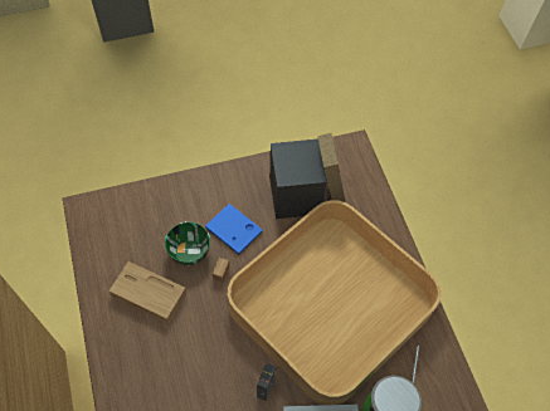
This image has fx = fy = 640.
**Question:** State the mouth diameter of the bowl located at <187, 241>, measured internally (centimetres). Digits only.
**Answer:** 7.9

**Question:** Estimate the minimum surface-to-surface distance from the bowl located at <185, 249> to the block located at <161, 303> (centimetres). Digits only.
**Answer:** 3.5

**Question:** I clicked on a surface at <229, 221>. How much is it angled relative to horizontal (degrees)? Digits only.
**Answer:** 0

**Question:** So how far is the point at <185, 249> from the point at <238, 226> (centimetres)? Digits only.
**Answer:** 10.7

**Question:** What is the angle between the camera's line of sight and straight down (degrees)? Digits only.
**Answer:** 31

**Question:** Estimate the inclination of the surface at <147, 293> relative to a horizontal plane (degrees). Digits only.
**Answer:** 1

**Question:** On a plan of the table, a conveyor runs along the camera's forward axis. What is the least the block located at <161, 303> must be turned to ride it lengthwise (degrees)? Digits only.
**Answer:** 67

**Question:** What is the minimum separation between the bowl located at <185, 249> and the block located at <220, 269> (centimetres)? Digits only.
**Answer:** 2.2

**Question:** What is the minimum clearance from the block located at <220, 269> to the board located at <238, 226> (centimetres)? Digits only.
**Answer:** 2.8

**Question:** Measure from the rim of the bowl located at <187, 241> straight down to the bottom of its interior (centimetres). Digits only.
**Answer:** 4.2

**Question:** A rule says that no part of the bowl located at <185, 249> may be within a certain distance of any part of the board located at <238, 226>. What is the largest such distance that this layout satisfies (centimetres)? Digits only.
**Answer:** 2.4

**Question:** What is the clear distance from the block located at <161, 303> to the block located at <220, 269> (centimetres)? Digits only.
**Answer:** 5.3

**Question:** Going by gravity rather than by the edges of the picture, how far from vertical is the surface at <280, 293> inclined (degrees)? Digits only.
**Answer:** 90

